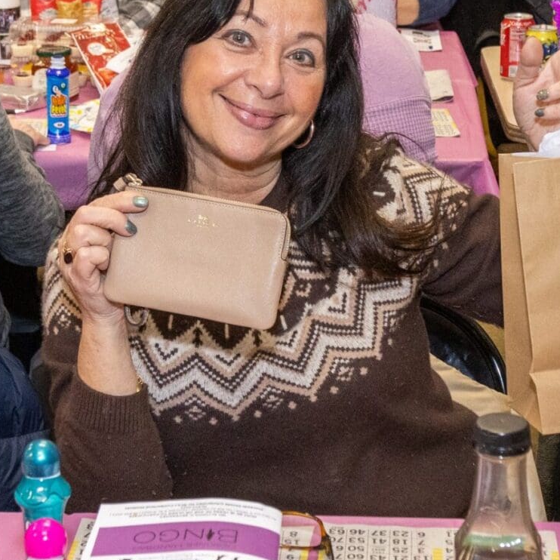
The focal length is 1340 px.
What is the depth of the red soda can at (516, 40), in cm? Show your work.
Opposite edges: (525, 12), (502, 77)
True span: about 16.9 cm
Span in pixels = sqrt((525 - 502)^2 + (77 - 12)^2) = 69 px
Depth = focal length * true span / span in pixels = 1340 * 16.9 / 69 = 328.2 cm
